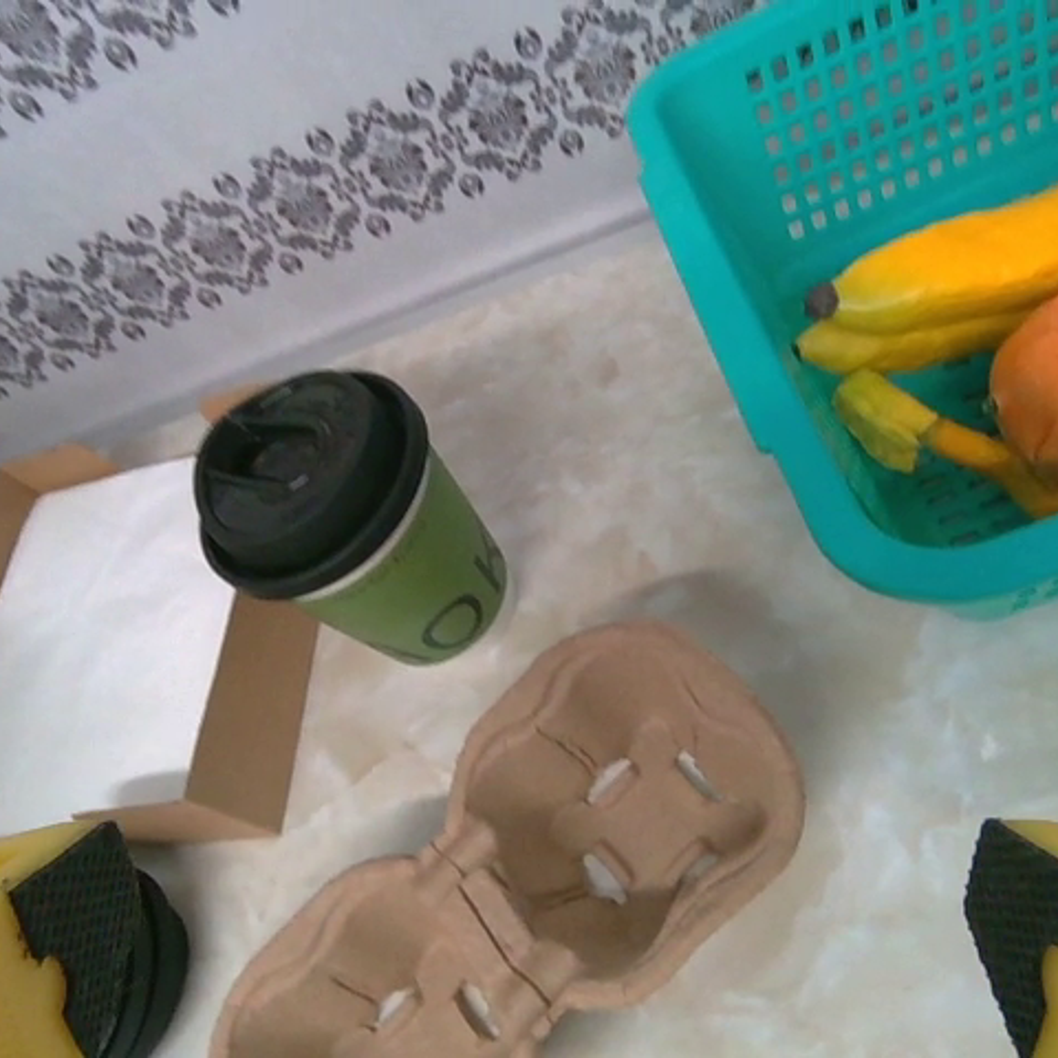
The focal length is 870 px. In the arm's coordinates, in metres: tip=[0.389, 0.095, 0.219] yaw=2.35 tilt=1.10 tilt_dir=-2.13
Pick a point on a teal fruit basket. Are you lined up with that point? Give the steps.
Teal fruit basket: pixel (743, 287)
Spot straight below the gripper: (841, 1028)
Offset right in the picture ≈ 0.021 m (measured parallel to the ground, though from here the point appears left of the landing spot)
Offset up in the picture ≈ 0.198 m
Picture right, in the arm's axes = (cos(yaw), sin(yaw)) = (cos(2.35), sin(2.35)) = (-0.703, 0.711)
Picture up, in the arm's axes = (-sin(yaw), cos(yaw)) = (-0.711, -0.703)
Move = offset right × picture right + offset up × picture up = 0.021 × (-0.703, 0.711) + 0.198 × (-0.711, -0.703) = (-0.156, -0.124) m
Goal = tip + move = (0.389, 0.095) + (-0.156, -0.124) = (0.233, -0.029) m
Distance to move = √((-0.156)² + (-0.124)²) = 0.199 m
Lined up (within 0.02 m)? 0.199 ≥ 0.02, so no
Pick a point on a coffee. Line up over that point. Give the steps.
Coffee: pixel (344, 532)
Spot straight below the gripper: (841, 1028)
Offset right in the picture ≈ -0.110 m
Offset up in the picture ≈ 0.132 m
Picture right, in the arm's axes = (cos(yaw), sin(yaw)) = (cos(2.35), sin(2.35)) = (-0.703, 0.711)
Picture up, in the arm's axes = (-sin(yaw), cos(yaw)) = (-0.711, -0.703)
Move = offset right × picture right + offset up × picture up = -0.110 × (-0.703, 0.711) + 0.132 × (-0.711, -0.703) = (-0.017, -0.171) m
Goal = tip + move = (0.389, 0.095) + (-0.017, -0.171) = (0.372, -0.076) m
Distance to move = √((-0.017)² + (-0.171)²) = 0.172 m
Lined up already (within 0.02 m)? 0.172 ≥ 0.02, so no
